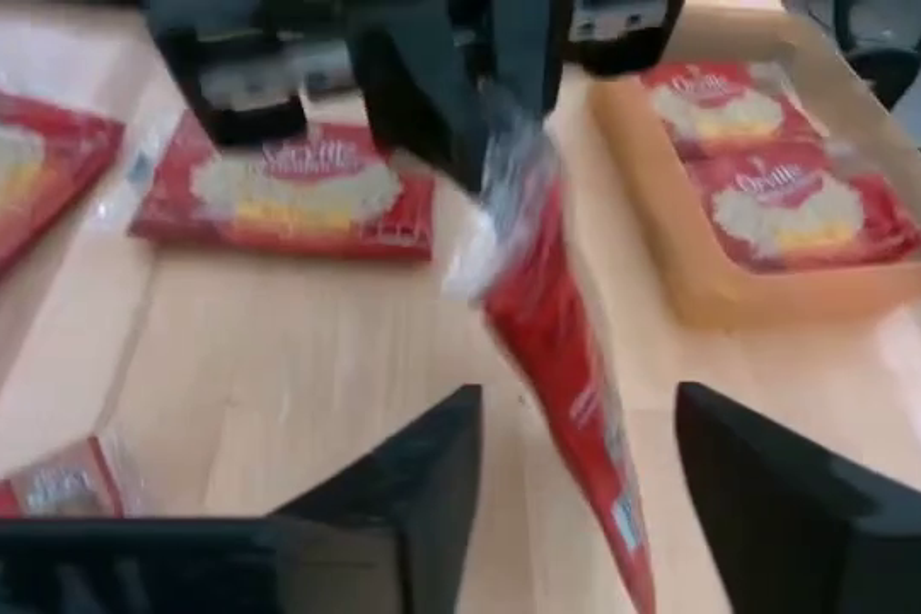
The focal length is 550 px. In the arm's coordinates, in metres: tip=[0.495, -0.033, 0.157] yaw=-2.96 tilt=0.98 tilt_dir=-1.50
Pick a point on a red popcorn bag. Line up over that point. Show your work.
Red popcorn bag: pixel (307, 196)
Going straight down, the gripper lands at: (489, 562)
Error right in the picture ≈ -0.114 m
Error up in the picture ≈ 0.184 m
Picture right, in the arm's axes = (cos(yaw), sin(yaw)) = (cos(-2.96), sin(-2.96)) = (-0.984, -0.181)
Picture up, in the arm's axes = (-sin(yaw), cos(yaw)) = (0.181, -0.984)
Move = error right × picture right + error up × picture up = -0.114 × (-0.984, -0.181) + 0.184 × (0.181, -0.984) = (0.145, -0.160) m
Target = tip + move = (0.495, -0.033) + (0.145, -0.160) = (0.640, -0.193) m
Distance to move = √(0.145² + (-0.160)²) = 0.216 m
Lined up already (within 0.02 m)? 0.216 ≥ 0.02, so no
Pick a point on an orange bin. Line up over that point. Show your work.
Orange bin: pixel (724, 295)
Going straight down, the gripper lands at: (489, 562)
Error right in the picture ≈ 0.112 m
Error up in the picture ≈ 0.125 m
Picture right, in the arm's axes = (cos(yaw), sin(yaw)) = (cos(-2.96), sin(-2.96)) = (-0.984, -0.181)
Picture up, in the arm's axes = (-sin(yaw), cos(yaw)) = (0.181, -0.984)
Move = error right × picture right + error up × picture up = 0.112 × (-0.984, -0.181) + 0.125 × (0.181, -0.984) = (-0.088, -0.143) m
Target = tip + move = (0.495, -0.033) + (-0.088, -0.143) = (0.407, -0.176) m
Distance to move = √((-0.088)² + (-0.143)²) = 0.168 m
Lined up already (within 0.02 m)? 0.168 ≥ 0.02, so no
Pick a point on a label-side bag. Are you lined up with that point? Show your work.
Label-side bag: pixel (804, 210)
Going straight down, the gripper lands at: (489, 562)
Error right in the picture ≈ 0.192 m
Error up in the picture ≈ 0.211 m
Picture right, in the arm's axes = (cos(yaw), sin(yaw)) = (cos(-2.96), sin(-2.96)) = (-0.984, -0.181)
Picture up, in the arm's axes = (-sin(yaw), cos(yaw)) = (0.181, -0.984)
Move = error right × picture right + error up × picture up = 0.192 × (-0.984, -0.181) + 0.211 × (0.181, -0.984) = (-0.151, -0.242) m
Target = tip + move = (0.495, -0.033) + (-0.151, -0.242) = (0.344, -0.275) m
Distance to move = √((-0.151)² + (-0.242)²) = 0.285 m
Lined up (within 0.02 m)? 0.285 ≥ 0.02, so no
